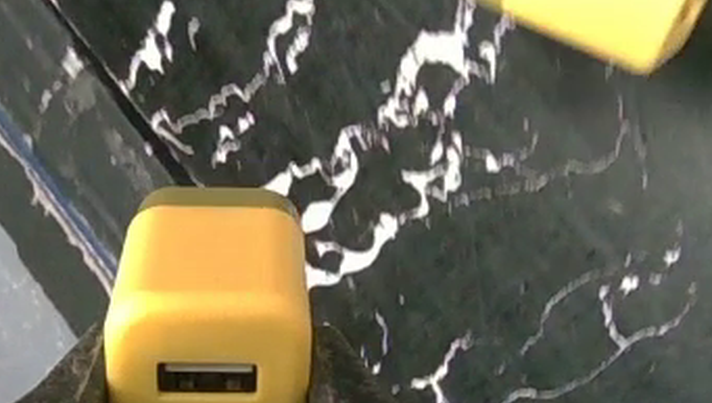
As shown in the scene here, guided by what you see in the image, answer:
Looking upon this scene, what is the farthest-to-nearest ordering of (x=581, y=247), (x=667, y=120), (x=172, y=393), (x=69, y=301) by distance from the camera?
(x=69, y=301), (x=581, y=247), (x=667, y=120), (x=172, y=393)

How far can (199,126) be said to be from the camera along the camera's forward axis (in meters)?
0.299

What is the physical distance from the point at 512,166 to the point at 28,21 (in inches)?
8.03

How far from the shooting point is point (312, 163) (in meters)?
0.274

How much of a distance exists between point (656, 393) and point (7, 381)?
35.3 centimetres

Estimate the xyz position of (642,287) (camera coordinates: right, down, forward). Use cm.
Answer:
(6.8, 2.1, 22.5)

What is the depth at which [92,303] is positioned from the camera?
1.232ft

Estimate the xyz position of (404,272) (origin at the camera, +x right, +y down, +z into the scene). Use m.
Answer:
(0.013, 0.021, 0.268)

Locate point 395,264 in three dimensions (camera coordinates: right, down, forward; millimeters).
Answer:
(11, 19, 269)

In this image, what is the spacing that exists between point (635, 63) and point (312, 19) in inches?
4.03

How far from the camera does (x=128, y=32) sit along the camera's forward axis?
30.2 cm

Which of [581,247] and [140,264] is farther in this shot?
[581,247]

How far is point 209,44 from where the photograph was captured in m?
0.282

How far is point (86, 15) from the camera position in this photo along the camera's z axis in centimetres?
31.2

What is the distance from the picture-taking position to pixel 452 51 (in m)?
0.232

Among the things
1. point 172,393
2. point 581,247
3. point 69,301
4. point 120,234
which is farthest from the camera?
point 69,301

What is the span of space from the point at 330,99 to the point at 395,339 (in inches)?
3.02

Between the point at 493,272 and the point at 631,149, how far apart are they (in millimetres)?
54

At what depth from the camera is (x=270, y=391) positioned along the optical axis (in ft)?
0.361

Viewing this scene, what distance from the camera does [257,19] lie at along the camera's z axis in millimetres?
266

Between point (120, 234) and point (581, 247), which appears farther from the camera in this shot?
point (120, 234)

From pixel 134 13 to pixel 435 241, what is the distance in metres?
0.127

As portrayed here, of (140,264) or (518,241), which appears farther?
(518,241)
